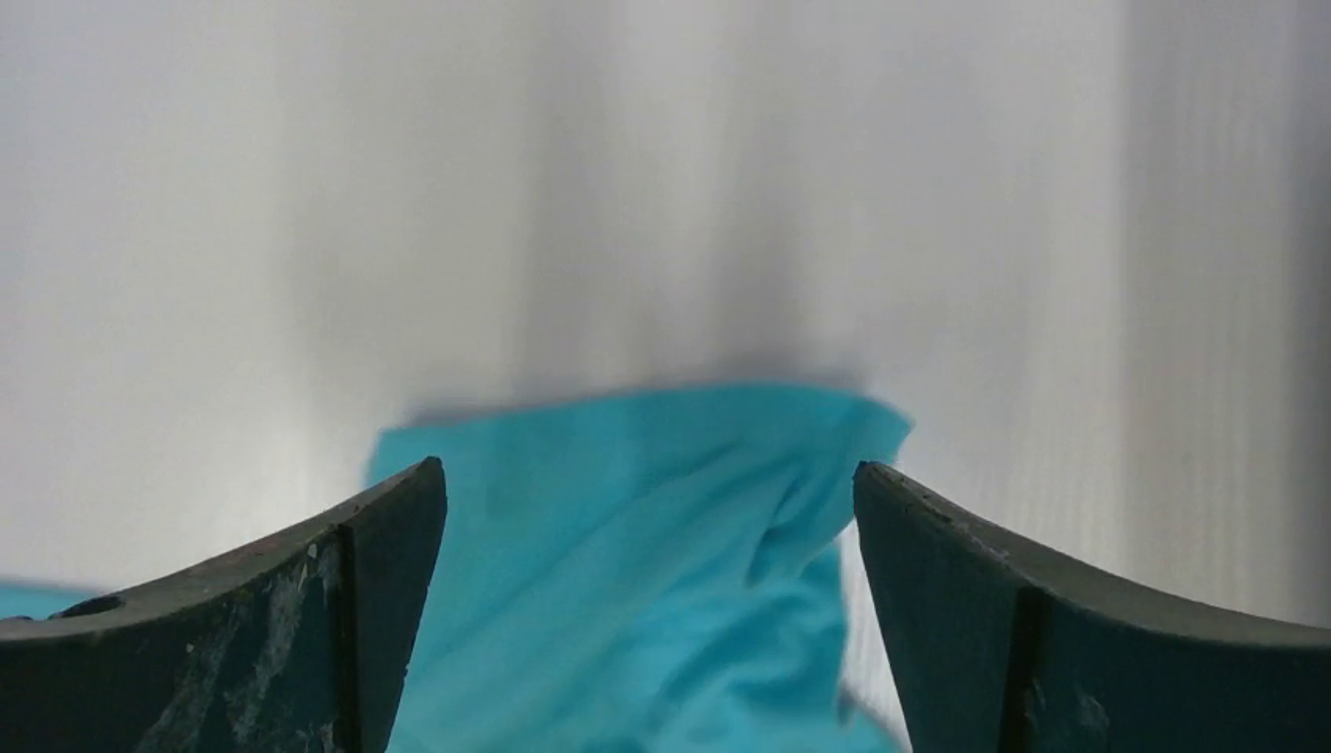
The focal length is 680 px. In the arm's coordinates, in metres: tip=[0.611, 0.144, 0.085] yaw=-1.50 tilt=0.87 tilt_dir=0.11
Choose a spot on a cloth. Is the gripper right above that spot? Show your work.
Cloth: at (634, 618)
Where the gripper would land: (659, 449)
Error right in the image ≈ -0.007 m
Error up in the image ≈ -0.053 m
Image right, in the arm's axes = (cos(yaw), sin(yaw)) = (cos(-1.50), sin(-1.50)) = (0.071, -0.997)
Image up, in the arm's axes = (-sin(yaw), cos(yaw)) = (0.997, 0.071)
Move = error right × image right + error up × image up = -0.007 × (0.071, -0.997) + (-0.053) × (0.997, 0.071) = (-0.053, 0.003) m
Goal = tip + move = (0.611, 0.144) + (-0.053, 0.003) = (0.558, 0.147) m
Distance to move = √((-0.053)² + 0.003²) = 0.053 m
Lined up (within 0.02 m)? 0.053 ≥ 0.02, so no
